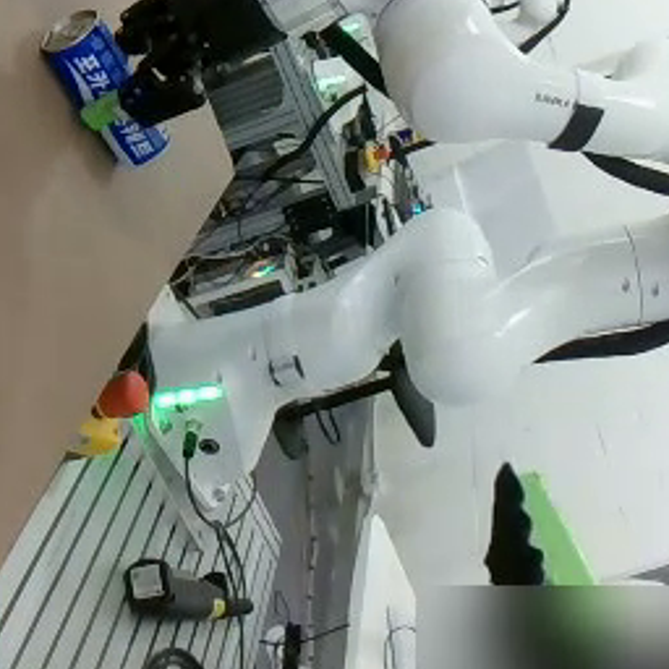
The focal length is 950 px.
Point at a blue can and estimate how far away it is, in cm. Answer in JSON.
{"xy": [82, 48], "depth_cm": 72.1}
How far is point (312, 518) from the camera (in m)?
3.827
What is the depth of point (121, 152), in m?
0.773
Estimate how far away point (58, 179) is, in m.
0.689
